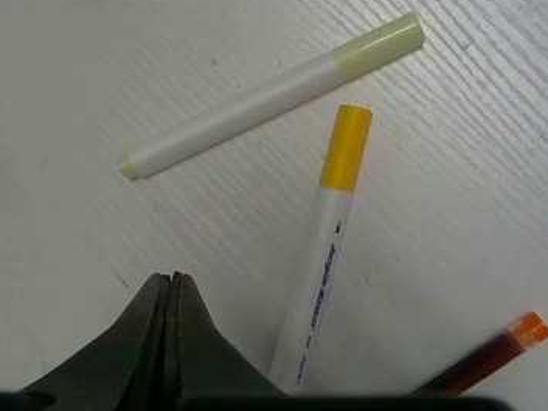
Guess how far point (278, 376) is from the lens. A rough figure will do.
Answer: about 0.24 meters
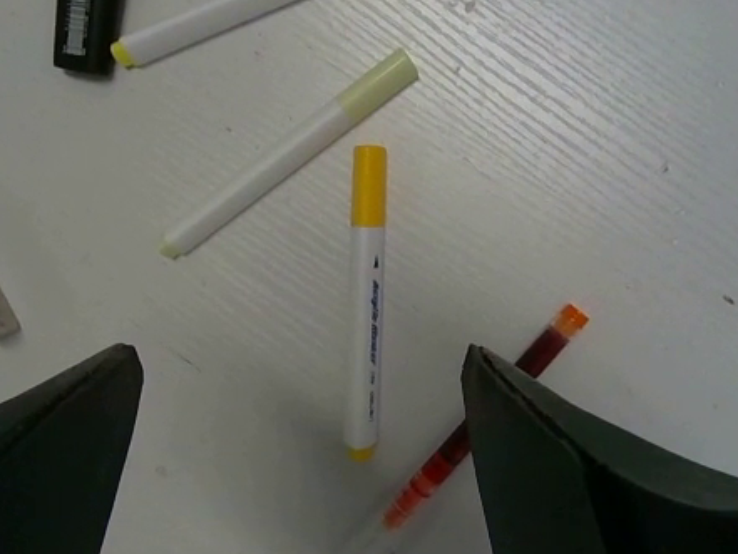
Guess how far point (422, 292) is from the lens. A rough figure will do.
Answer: about 0.25 meters
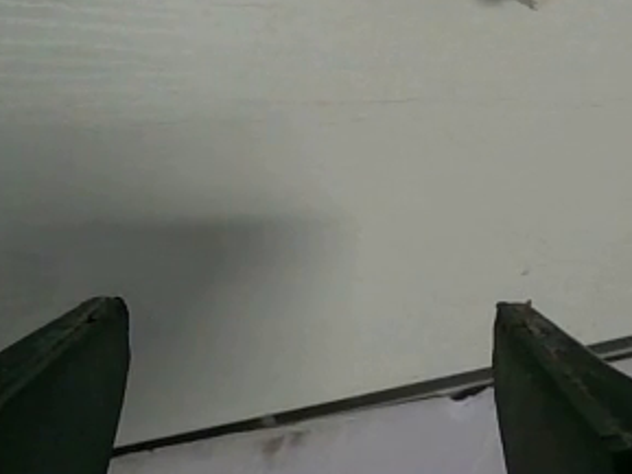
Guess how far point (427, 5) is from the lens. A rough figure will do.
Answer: about 0.20 meters
